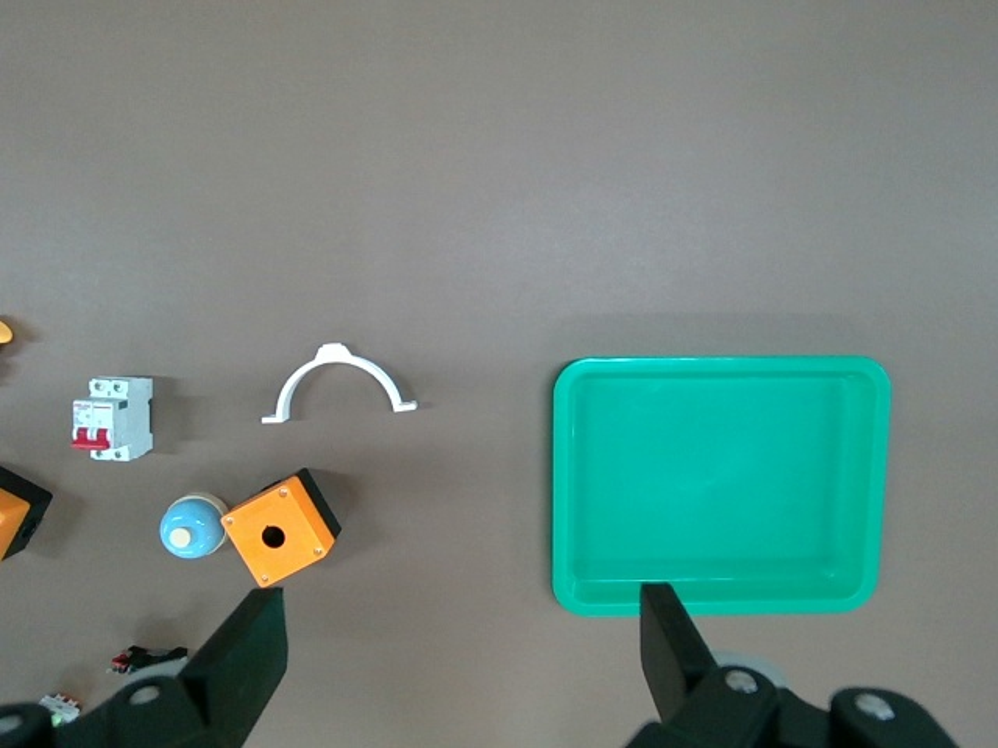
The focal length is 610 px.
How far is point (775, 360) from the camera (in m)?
0.583
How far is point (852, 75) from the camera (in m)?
0.576
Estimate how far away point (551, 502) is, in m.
0.623
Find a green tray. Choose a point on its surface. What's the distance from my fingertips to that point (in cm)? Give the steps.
Where the fingertips would meet: pixel (462, 596), depth ~ 16.4 cm
Green tray: pixel (722, 479), depth ~ 62.0 cm
Forward = object depth - fingertip depth = 62.0 - 16.4 = 45.6 cm
Right of the fingertips ~ 23.8 cm
Down from the fingertips ~ 4.6 cm
Straight-line distance = sqrt(forward**2 + right**2 + down**2) = sqrt(45.6**2 + 23.8**2 + 4.6**2) = 51.6 cm
